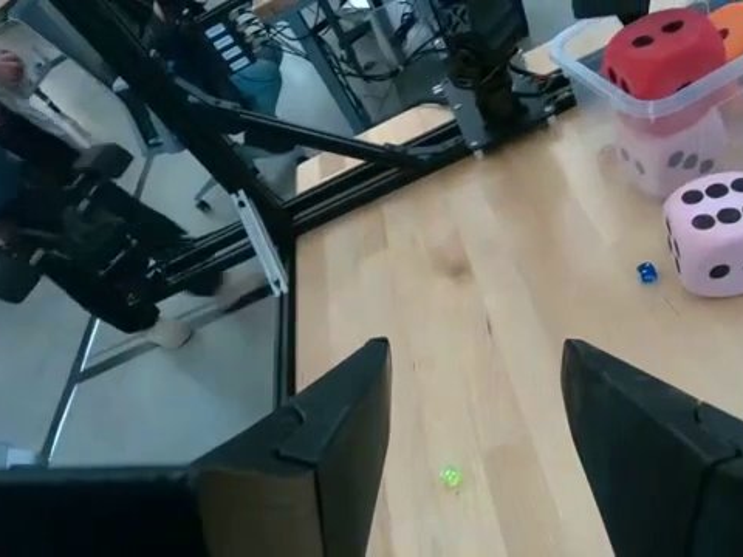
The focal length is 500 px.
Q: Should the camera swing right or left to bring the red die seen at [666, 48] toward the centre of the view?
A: Right
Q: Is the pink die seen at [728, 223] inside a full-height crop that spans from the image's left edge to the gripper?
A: No
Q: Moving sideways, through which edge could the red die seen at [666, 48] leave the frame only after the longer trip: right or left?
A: Left
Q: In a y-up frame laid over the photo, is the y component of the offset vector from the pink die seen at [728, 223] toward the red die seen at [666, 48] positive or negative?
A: Positive
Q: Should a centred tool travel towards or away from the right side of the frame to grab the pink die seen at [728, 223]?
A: Towards
